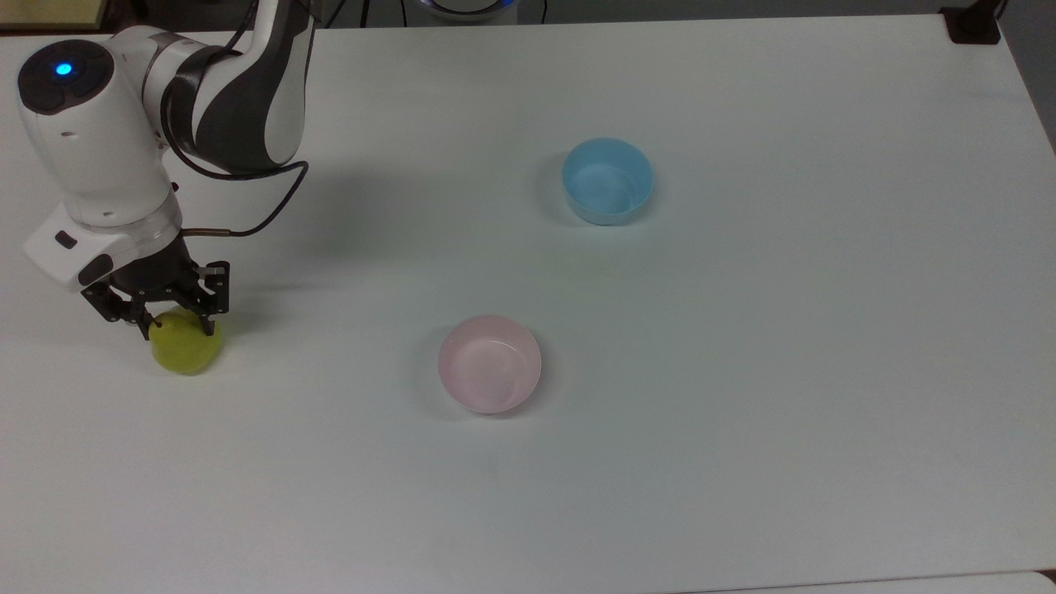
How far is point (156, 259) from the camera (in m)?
0.69
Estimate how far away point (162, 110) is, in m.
0.62
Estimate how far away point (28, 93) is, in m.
0.54
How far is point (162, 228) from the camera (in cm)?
66.0
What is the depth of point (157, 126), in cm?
62.9
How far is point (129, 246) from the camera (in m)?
0.65
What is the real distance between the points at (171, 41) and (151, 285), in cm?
22.9
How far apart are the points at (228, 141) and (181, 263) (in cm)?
17.2
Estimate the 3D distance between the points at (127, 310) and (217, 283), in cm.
11.0
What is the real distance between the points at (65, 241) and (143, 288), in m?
0.09
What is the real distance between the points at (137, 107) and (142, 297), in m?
0.24
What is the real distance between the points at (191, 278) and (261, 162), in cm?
18.7
